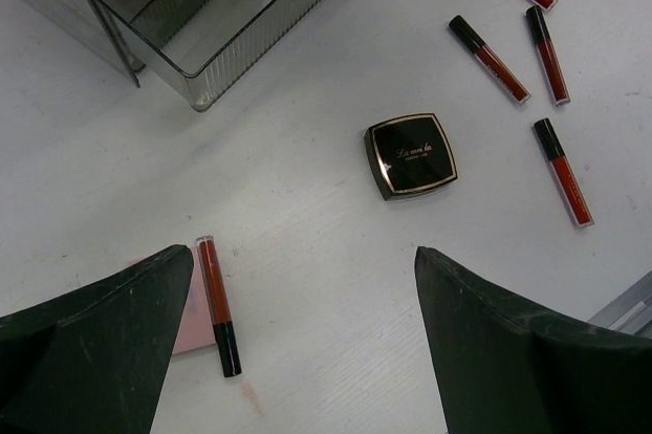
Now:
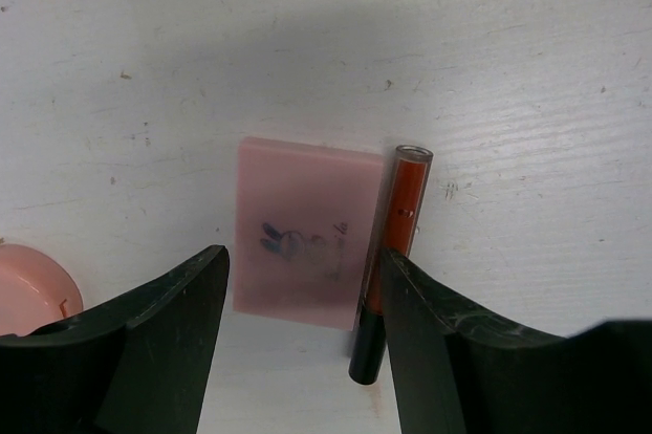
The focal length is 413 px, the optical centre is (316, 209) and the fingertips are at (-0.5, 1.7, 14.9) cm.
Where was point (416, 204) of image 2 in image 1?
[215, 259]
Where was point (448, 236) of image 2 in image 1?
[245, 273]
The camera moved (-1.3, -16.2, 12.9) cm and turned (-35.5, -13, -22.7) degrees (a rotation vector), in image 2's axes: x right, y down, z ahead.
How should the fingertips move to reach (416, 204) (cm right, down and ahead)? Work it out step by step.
Same point in image 1: (215, 259)
Lens distortion: small
Corrected for the turn = (215, 259) rotated by (35.5, 13, 22.7) degrees = (347, -38)
Disparity in y = -38 − 204 = -242 px
Pixels from centre = -38 − 209 = -247 px
Depth = (focal length × move down − pixels from centre × move ahead) ÷ disparity = (413 × (-16.2) − (-247) × 12.9) ÷ (-242) = (-6690.6 − (-3186.3)) ÷ (-242) = -3504.3 ÷ (-242) = 14.5 cm
Right of the camera = (x − centre x) × depth ÷ focal length = (416 − 316) × 14.5 ÷ 413 = 3.5 cm
Down from the camera = (y − centre y) × depth ÷ focal length = (204 − 209) × 14.5 ÷ 413 = -0.2 cm
From the fingertips = (right, down, depth) − fingertips = (3.5, -0.2, 14.5) − (-0.5, 1.7, 14.9) = (4.0, -1.9, -0.4) cm
Between the fingers? maybe
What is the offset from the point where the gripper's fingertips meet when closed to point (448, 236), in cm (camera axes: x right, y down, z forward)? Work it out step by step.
Same point in image 1: (245, 273)
Lens distortion: small
Corrected for the turn = (245, 273) rotated by (35.5, 13, 22.7) degrees = (372, -9)
Disparity in y = -9 − 236 = -245 px
Pixels from centre = -9 − 209 = -218 px
Depth = (focal length × move down − pixels from centre × move ahead) ÷ disparity = (413 × (-16.2) − (-218) × 12.9) ÷ (-245) = (-6690.6 − (-2812.2)) ÷ (-245) = -3878.4 ÷ (-245) = 15.8 cm
Right of the camera = (x − centre x) × depth ÷ focal length = (448 − 316) × 15.8 ÷ 413 = 5.0 cm
Down from the camera = (y − centre y) × depth ÷ focal length = (236 − 209) × 15.8 ÷ 413 = 1.0 cm
From the fingertips = (right, down, depth) − fingertips = (5.0, 1.0, 15.8) − (-0.5, 1.7, 14.9) = (5.5, -0.7, 0.9) cm
Between the fingers? no
